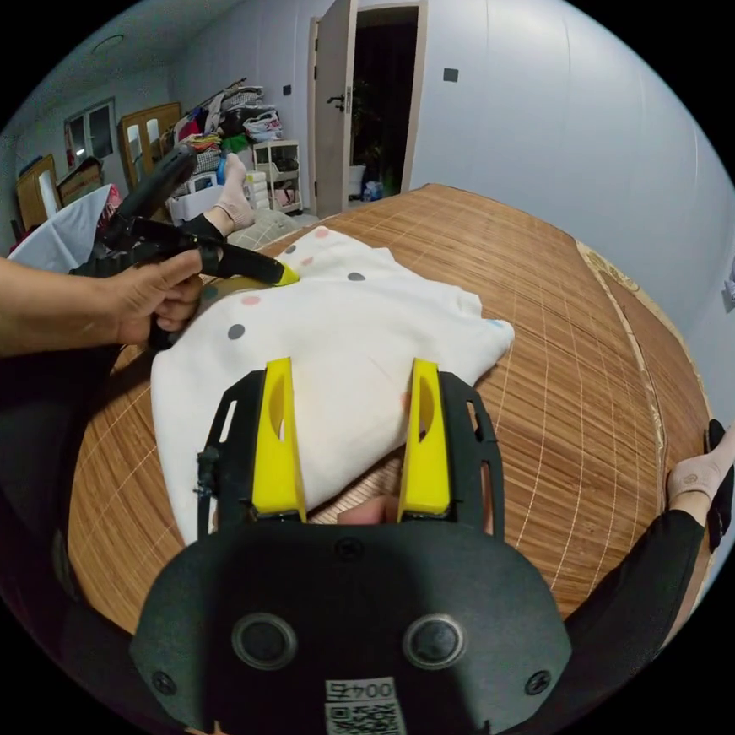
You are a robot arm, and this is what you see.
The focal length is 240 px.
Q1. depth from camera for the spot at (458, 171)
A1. Roughly 143.1 cm from the viewpoint.

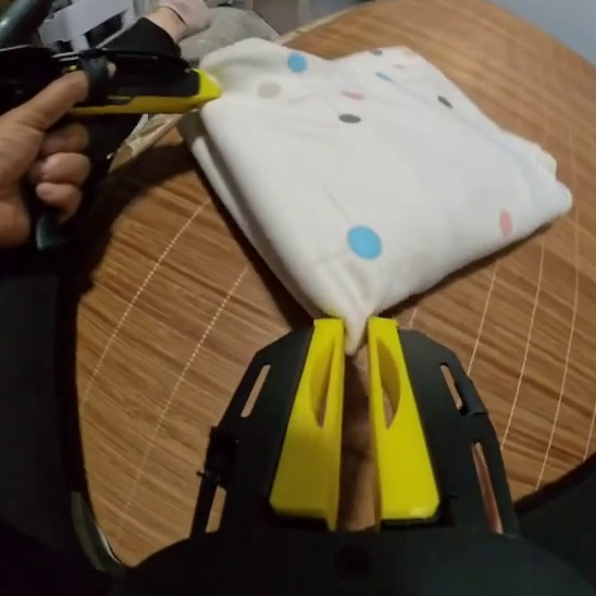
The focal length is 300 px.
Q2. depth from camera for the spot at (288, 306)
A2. Roughly 27.6 cm from the viewpoint.

